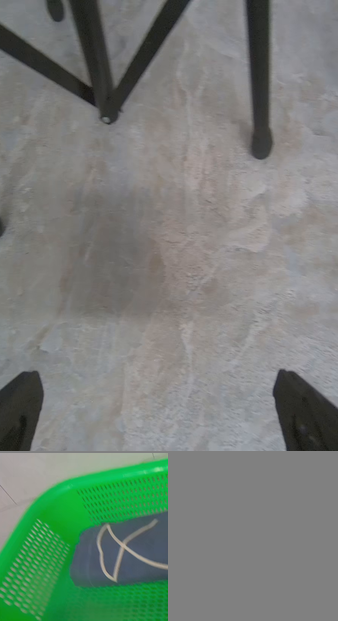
Operator: Distance from camera to the spot at (122,519): does it exceed 0.2 m? Return a boolean.
Robot: True
Operator: Camera-to-spot at (65,563) range?
Robot: ~0.436 m
Operator: Depth estimate for the spot at (45,500), please.
Robot: ~0.430 m
Operator: If I'm looking through this camera, how far away is the spot at (56,482)?
Robot: ~0.469 m
Operator: The spot at (143,577) closer than the spot at (45,596)? Return a boolean.
Robot: True
